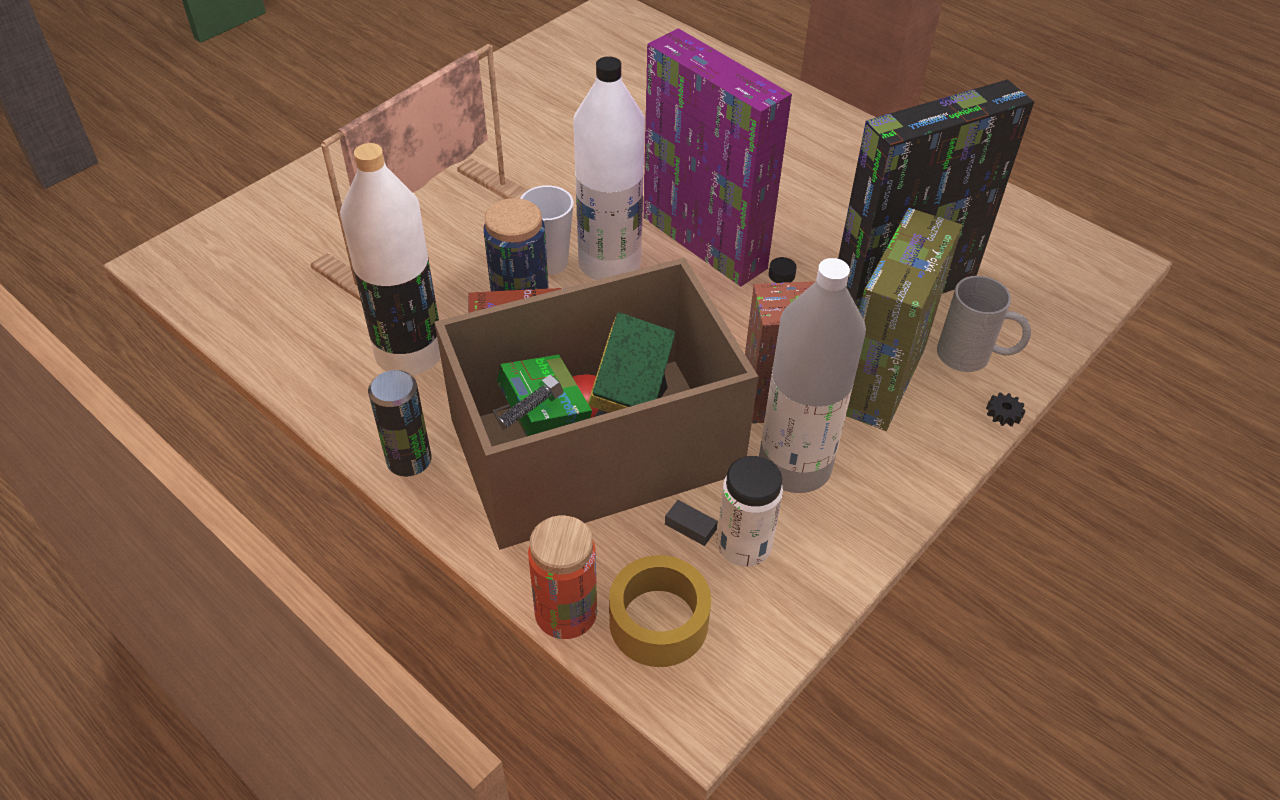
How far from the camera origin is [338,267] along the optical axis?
59.61 inches

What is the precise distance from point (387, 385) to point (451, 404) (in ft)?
0.35

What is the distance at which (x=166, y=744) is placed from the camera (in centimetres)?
182.2

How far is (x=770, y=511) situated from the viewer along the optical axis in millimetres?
1150

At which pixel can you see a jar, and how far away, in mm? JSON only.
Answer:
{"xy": [515, 246], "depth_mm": 1374}

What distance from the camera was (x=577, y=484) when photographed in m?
1.20

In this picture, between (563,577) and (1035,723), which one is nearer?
(563,577)

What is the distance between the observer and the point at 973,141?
4.309ft

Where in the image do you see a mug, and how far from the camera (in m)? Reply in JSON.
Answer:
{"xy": [975, 328], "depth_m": 1.365}

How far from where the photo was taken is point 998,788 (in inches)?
70.73

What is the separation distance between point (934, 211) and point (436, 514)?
27.77 inches

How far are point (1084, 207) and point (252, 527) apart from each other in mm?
2533

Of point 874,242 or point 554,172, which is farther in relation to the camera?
point 554,172

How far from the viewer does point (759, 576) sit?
4.002ft

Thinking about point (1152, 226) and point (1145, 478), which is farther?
point (1152, 226)

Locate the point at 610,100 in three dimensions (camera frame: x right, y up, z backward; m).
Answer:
(-0.035, 0.357, -1.328)

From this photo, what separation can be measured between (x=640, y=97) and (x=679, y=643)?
100.8 centimetres

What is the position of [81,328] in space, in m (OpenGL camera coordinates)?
(-1.219, 0.156, -2.433)

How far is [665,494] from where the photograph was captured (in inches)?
50.46
